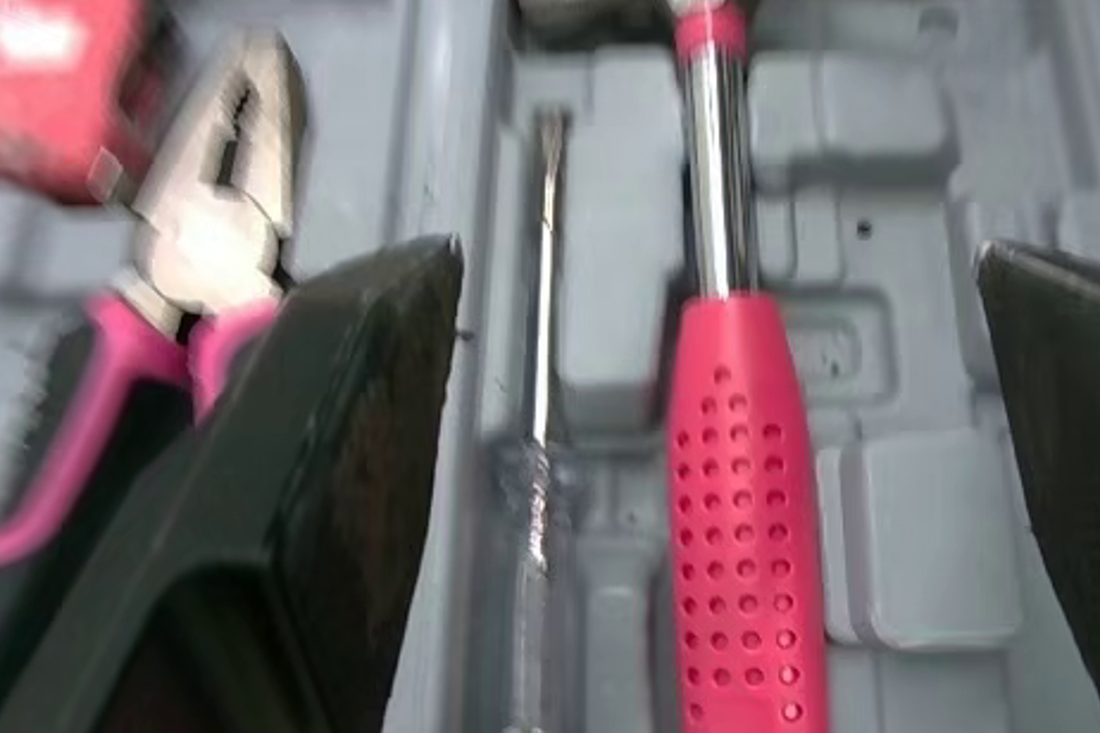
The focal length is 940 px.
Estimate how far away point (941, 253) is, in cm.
15.4
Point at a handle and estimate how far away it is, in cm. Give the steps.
Location: (736, 431)
Edges: (676, 578), (821, 569)
Apparent size = sqrt((821 - 676)^2 + (578 - 569)^2) = 145 px
Physical size: about 2.0 cm
Depth = focal length * physical size / apparent size = 940 * 2.0 / 145 = 13.0 cm
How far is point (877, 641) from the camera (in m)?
0.13
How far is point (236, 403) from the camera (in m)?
0.06
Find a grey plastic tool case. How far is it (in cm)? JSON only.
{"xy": [965, 110], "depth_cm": 16.4}
